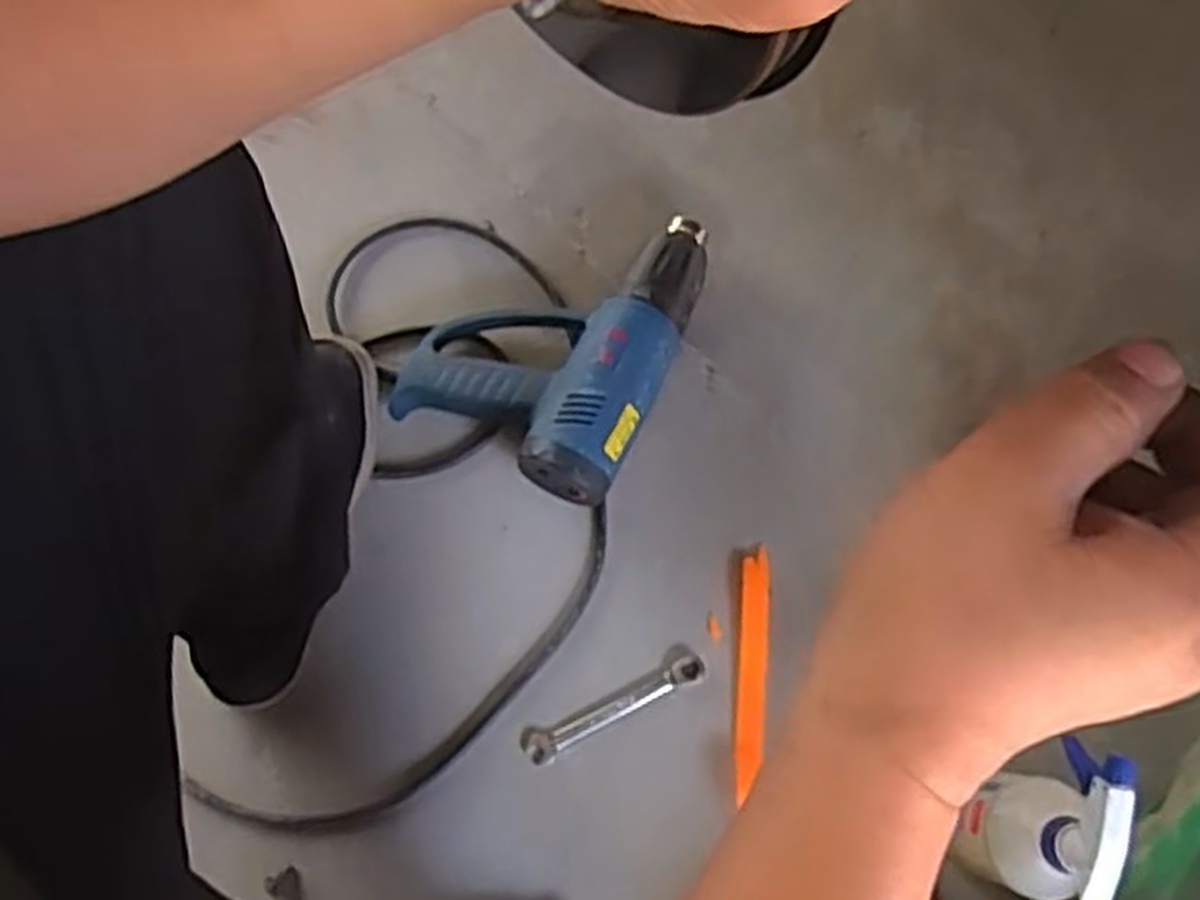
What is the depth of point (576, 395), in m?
0.764
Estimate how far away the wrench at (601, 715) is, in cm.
77.1
